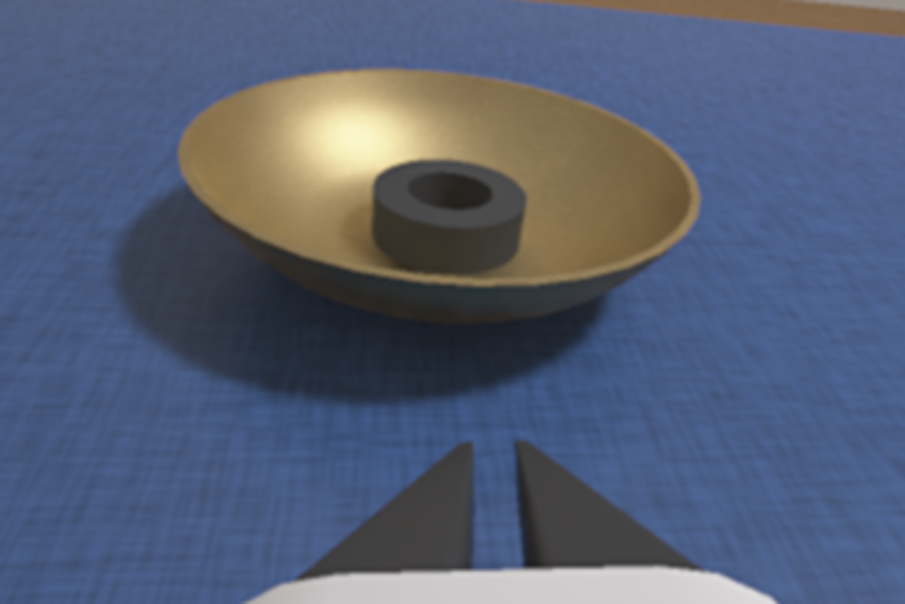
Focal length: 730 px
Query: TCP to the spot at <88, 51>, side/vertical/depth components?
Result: left by 23.2 centimetres, up by 14.1 centimetres and forward by 28.9 centimetres
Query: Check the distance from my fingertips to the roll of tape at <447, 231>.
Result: 11.0 centimetres
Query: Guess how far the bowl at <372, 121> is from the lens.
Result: 31.5 centimetres
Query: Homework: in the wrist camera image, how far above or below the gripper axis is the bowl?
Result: up by 9.0 centimetres
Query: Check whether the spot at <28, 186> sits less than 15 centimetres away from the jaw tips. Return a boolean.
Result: false
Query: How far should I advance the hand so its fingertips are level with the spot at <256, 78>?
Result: 28.1 centimetres
